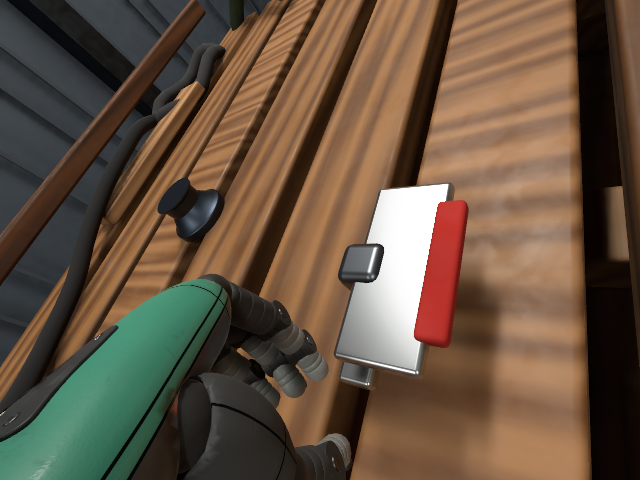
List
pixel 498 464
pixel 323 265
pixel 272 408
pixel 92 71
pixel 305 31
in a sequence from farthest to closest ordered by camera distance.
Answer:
pixel 92 71, pixel 305 31, pixel 323 265, pixel 498 464, pixel 272 408

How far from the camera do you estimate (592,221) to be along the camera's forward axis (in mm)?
382

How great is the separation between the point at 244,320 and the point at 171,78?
2.226 meters

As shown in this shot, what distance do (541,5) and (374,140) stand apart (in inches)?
9.44

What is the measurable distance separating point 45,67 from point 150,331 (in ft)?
6.569

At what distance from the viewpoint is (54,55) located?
153.3 cm

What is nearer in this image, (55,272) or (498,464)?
(498,464)

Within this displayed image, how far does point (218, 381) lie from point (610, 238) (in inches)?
17.21

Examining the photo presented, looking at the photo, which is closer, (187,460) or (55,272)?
(187,460)

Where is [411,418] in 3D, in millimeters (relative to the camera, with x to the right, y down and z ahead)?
(65, 128, 241)

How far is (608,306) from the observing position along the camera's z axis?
562 mm

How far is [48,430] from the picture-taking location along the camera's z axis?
0.065 meters

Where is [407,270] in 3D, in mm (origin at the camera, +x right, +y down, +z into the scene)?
(58, 20, 225)

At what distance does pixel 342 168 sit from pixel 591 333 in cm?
49.9

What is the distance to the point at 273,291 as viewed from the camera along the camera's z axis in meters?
0.390

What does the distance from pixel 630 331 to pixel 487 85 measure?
0.464 meters

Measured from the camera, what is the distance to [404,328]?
206mm

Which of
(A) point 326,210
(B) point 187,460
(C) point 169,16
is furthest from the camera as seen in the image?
(C) point 169,16

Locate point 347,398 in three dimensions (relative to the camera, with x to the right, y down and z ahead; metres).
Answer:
(0.025, 0.142, 0.302)

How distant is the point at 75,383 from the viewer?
0.076 m

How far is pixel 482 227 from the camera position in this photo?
0.288 m

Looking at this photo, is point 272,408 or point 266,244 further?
point 266,244

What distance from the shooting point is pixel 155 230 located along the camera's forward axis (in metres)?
0.701
